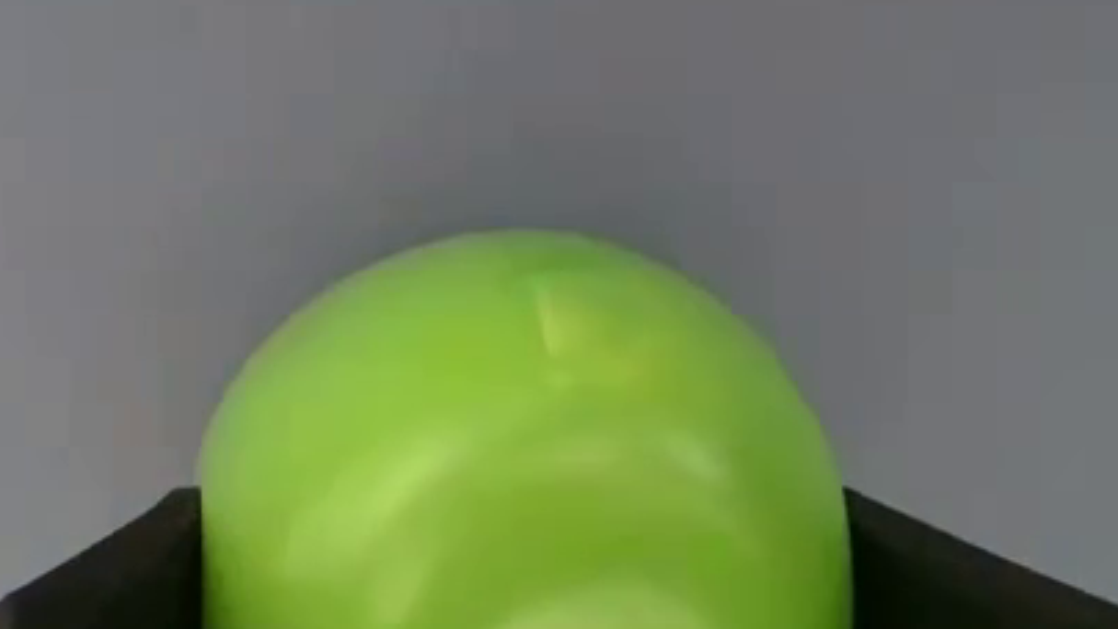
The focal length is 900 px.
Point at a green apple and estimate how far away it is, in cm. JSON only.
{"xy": [528, 600], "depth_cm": 7.4}
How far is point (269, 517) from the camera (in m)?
0.081
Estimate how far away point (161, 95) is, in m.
0.127
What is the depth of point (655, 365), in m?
0.079
